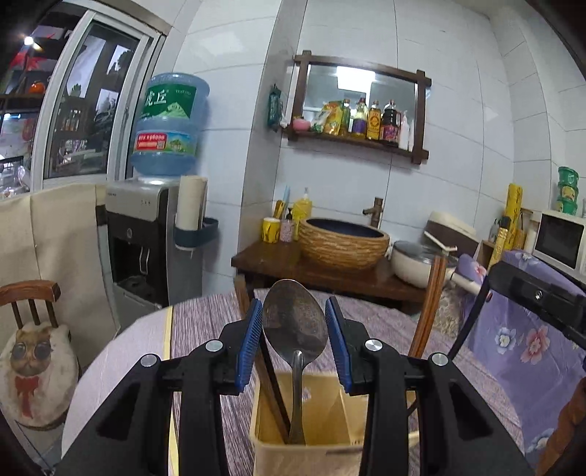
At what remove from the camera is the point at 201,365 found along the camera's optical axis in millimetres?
64

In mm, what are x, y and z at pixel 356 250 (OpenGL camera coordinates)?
(216, -16, -756)

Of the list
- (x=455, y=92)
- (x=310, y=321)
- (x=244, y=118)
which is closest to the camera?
(x=310, y=321)

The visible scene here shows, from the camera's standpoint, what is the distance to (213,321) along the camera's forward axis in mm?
429

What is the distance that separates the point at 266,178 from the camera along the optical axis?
1034 mm

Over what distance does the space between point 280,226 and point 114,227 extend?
74.7cm

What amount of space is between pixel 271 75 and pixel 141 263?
91.4cm

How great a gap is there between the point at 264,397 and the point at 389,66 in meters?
1.472

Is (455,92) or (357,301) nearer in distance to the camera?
(357,301)

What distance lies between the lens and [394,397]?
0.161 feet

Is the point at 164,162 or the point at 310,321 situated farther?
the point at 164,162

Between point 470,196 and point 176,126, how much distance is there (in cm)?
145.8

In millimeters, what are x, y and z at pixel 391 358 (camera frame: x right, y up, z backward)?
(34, -39, -66)

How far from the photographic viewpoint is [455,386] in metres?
0.048

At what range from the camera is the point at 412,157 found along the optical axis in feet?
3.163

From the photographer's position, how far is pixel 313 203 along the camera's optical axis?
3.819 ft

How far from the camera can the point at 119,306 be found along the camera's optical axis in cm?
72.4

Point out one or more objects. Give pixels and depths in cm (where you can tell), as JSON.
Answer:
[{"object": "wooden side table", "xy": [323, 278], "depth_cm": 75.4}, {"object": "water dispenser", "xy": [146, 234]}, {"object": "yellow utensil basket", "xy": [314, 452]}, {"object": "metal spoon", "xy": [295, 318]}, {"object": "dark chopstick", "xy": [271, 381], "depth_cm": 14.5}, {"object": "cat-cushion chair", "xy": [33, 351]}]
